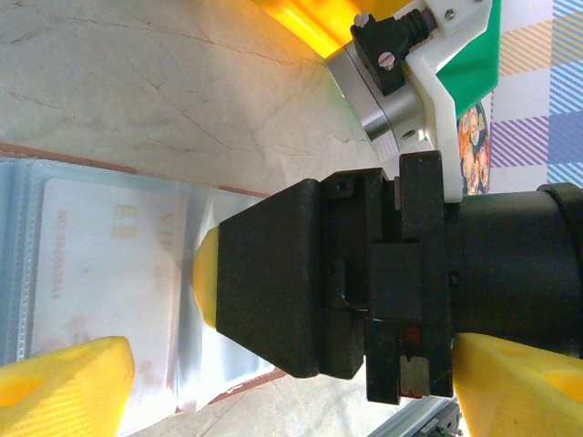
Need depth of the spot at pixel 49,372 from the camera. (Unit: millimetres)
about 71 millimetres
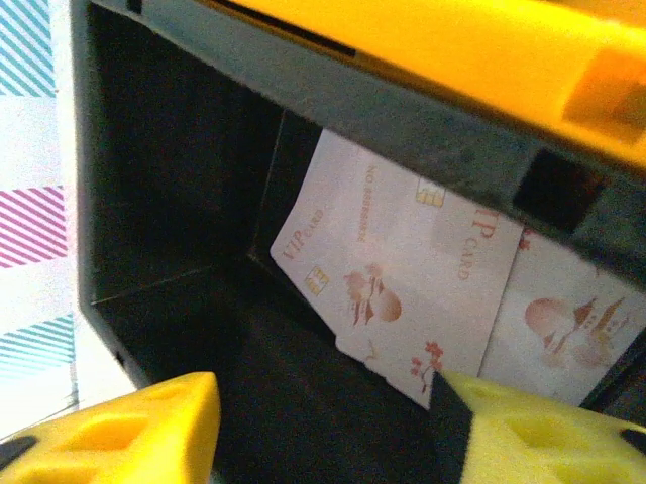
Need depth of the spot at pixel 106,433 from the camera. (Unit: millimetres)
about 71 millimetres
